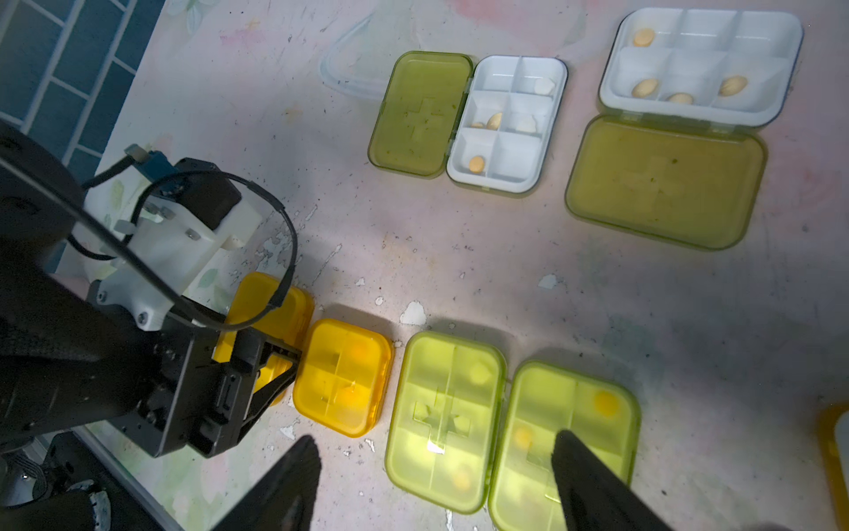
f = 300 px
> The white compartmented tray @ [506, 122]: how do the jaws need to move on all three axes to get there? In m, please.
Right: 0.056 meters / up: 0.082 meters / forward: 0.180 meters
